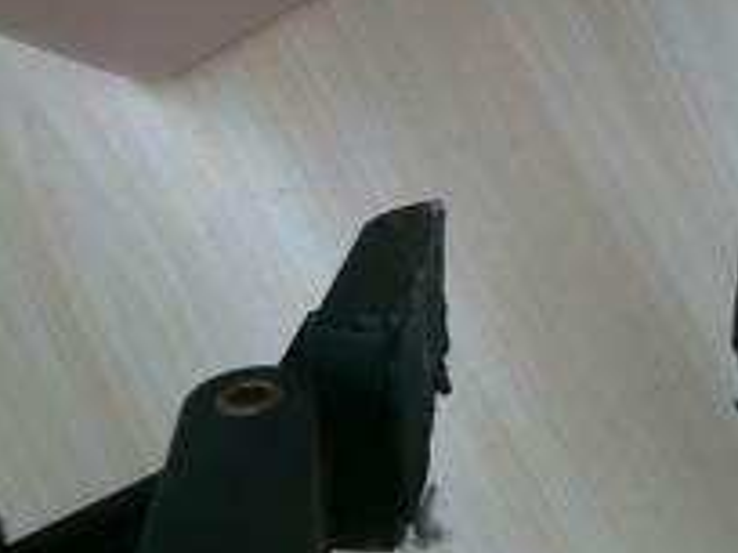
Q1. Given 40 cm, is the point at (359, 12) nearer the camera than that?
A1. yes

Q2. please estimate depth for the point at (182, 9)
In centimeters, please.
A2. around 18.3 cm

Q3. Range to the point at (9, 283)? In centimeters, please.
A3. around 23.3 cm

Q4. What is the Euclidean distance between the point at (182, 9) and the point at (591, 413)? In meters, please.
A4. around 0.141 m

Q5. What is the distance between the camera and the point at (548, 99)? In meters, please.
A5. around 0.202 m

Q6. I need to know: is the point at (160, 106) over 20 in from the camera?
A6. no

